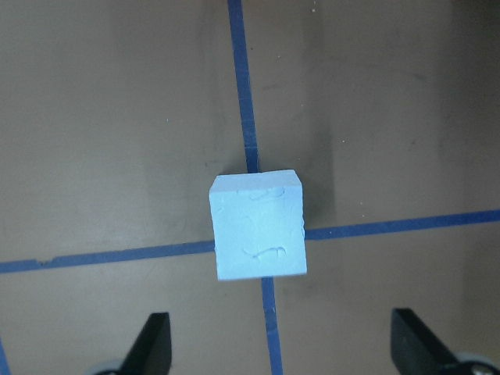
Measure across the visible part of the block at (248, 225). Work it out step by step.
Actual size ~ 5.8 cm
Edge pixels: (213, 228), (303, 221)
Size in the image = sqrt((303 - 213)**2 + (228 - 221)**2) = 90 px
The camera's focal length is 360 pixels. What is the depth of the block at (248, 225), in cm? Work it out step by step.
Distance = focal length * actual size / size in the image = 360 * 5.8 / 90 = 23.2 cm
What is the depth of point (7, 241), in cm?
29.7
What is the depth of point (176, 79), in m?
0.267
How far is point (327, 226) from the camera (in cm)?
29.3
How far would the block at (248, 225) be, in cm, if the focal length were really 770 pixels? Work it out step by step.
Distance = focal length * actual size / size in the image = 770 * 5.8 / 90 = 49.6 cm
